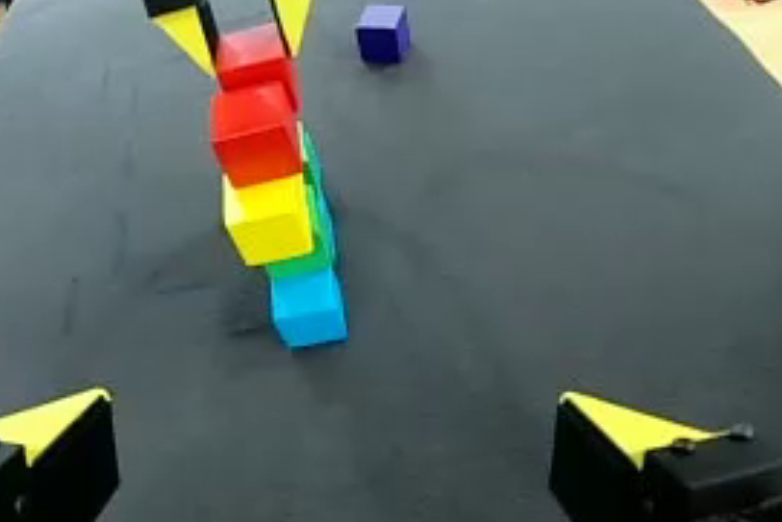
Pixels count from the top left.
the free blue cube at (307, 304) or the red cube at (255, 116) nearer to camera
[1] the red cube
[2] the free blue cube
[1] the red cube
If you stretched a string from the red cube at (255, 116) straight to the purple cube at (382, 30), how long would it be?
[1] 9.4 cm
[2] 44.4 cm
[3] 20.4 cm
[3] 20.4 cm
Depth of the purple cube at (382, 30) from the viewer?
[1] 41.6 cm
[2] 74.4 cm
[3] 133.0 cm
[1] 41.6 cm
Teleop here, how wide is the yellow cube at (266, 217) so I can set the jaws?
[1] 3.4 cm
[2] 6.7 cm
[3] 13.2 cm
[1] 3.4 cm
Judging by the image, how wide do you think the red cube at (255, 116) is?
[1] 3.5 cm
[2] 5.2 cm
[1] 3.5 cm
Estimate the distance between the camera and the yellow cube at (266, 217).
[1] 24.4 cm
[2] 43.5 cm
[1] 24.4 cm
